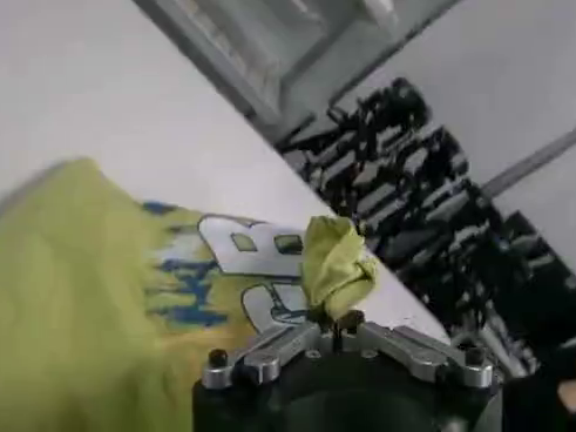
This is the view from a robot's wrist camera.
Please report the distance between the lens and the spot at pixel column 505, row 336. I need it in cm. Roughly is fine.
About 172 cm
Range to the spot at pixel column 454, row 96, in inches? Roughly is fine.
About 63 in
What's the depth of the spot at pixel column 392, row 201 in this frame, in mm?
About 1365 mm
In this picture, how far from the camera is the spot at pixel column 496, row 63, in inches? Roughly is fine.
About 60 in
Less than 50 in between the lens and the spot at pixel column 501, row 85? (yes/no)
No
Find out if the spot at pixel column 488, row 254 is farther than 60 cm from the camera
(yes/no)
Yes
